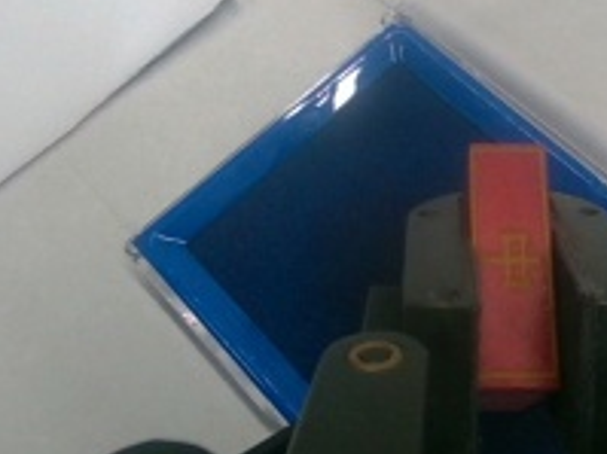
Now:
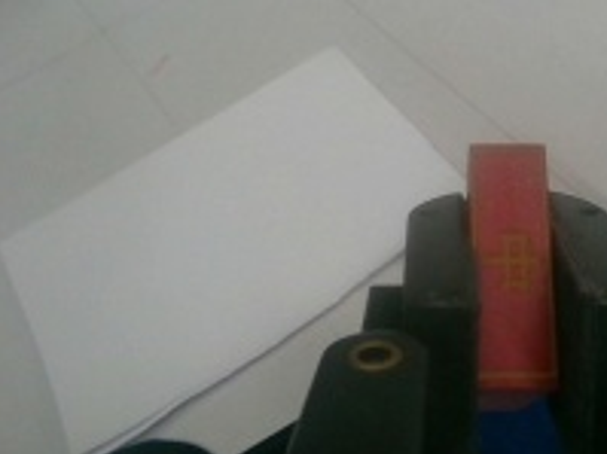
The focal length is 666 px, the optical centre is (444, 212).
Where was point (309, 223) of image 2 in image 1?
[38, 43]
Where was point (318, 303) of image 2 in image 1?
[49, 132]
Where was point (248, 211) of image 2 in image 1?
out of view
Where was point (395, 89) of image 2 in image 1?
out of view
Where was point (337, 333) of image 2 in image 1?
[72, 164]
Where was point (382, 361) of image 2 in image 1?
on the gripper
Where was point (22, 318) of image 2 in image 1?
out of view
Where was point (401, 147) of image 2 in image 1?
out of view
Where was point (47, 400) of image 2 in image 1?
out of view
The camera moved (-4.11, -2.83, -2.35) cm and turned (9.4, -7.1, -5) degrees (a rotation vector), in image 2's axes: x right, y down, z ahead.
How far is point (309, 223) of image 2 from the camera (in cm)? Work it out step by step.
In image 1: (38, 43)
Lens distortion: small
Without the rotation = (38, 43) rotated by (-9.4, 7.1, 5) degrees = (164, 134)
Parallax in x = 164 - 309 = -145 px
Pixels from centre = 164 - 444 = -280 px
Depth = (focal length * move right - pixels from centre * move ahead) / parallax = (666 * (-4.11) - (-280) * (-2.35)) / (-145) = (-2737.26 - 658) / (-145) = -3395.26 / (-145) = 23.4 cm
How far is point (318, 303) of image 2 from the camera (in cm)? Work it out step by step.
In image 1: (49, 132)
Lens distortion: small
Without the rotation = (49, 132) rotated by (-9.4, 7.1, 5) degrees = (160, 215)
Parallax in x = 160 - 318 = -158 px
Pixels from centre = 160 - 444 = -284 px
Depth = (focal length * move right - pixels from centre * move ahead) / parallax = (666 * (-4.11) - (-284) * (-2.35)) / (-158) = (-2737.26 - 667.4) / (-158) = -3404.66 / (-158) = 21.5 cm
